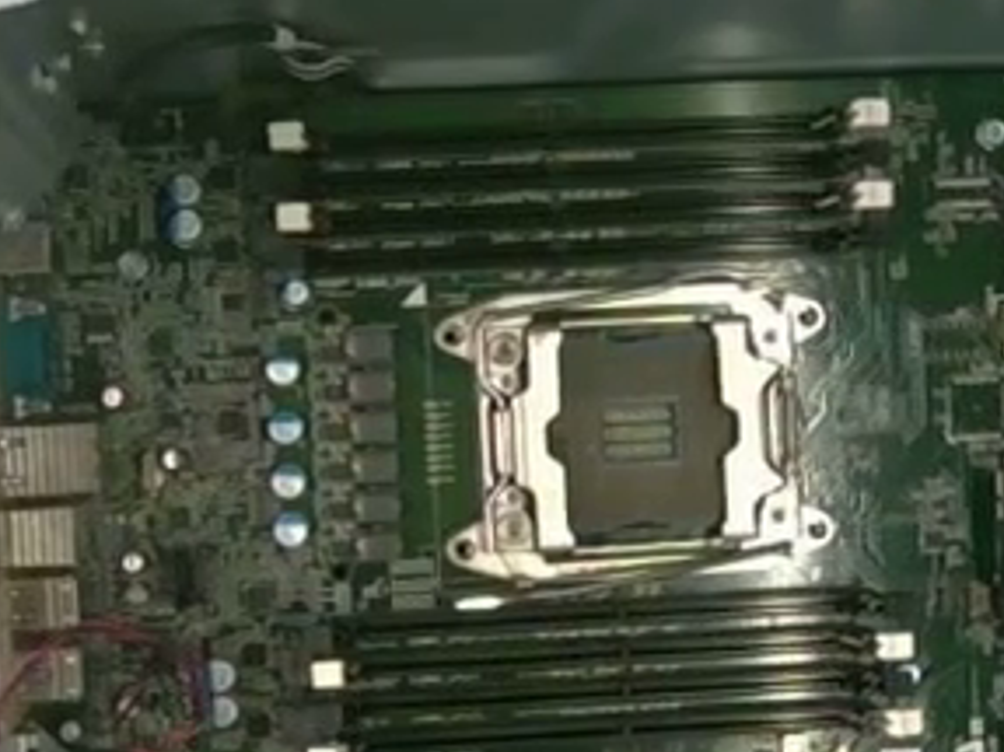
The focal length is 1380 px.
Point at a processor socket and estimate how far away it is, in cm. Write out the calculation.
Pixel: (634, 414)
Edge pixels: (482, 438), (793, 423)
Size in pixels = √((793 - 482)² + (438 - 423)²) = 311 px
Physical size ≈ 8.1 cm
Distance = focal length × physical size / size in pixels = 1380 × 8.1 / 311 = 35.9 cm
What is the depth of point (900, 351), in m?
0.361
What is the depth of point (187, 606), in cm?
35.6
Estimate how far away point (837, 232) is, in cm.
35.6
